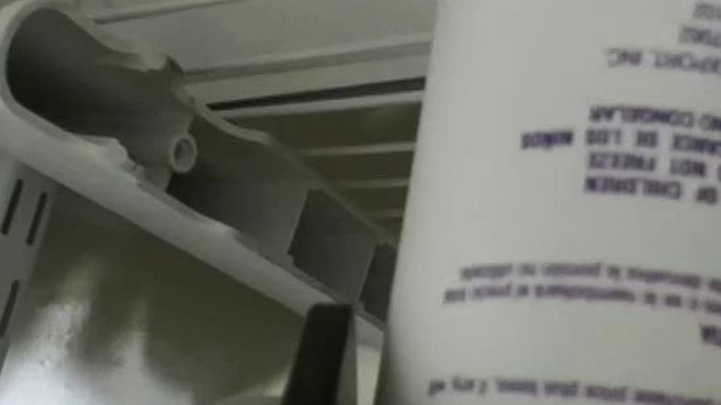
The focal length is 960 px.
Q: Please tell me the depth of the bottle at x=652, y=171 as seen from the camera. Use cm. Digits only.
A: 12.4
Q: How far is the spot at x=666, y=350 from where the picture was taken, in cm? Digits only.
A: 11.5
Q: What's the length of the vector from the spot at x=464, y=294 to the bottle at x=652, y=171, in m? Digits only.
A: 0.030
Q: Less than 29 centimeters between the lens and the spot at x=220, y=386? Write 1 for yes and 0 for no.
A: 0
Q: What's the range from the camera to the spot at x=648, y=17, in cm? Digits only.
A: 13.2
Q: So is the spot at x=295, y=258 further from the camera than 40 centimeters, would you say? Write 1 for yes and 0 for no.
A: 0
